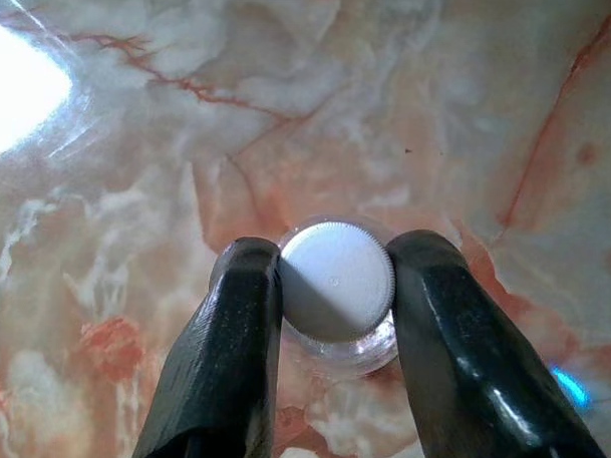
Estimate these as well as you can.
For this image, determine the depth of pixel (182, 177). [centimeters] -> 24.4 centimeters.
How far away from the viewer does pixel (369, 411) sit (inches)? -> 8.1 inches.
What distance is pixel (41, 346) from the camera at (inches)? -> 9.4 inches.
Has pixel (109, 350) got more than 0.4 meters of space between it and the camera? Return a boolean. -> False
